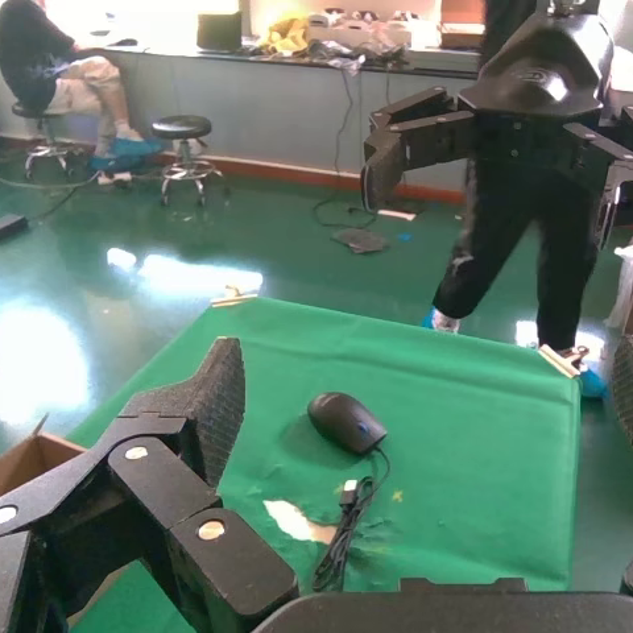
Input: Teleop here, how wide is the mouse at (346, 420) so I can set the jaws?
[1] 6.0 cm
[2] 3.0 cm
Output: 1
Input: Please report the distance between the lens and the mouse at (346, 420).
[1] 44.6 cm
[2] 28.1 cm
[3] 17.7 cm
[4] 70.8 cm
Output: 4
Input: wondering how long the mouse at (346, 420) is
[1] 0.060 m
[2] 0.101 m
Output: 2
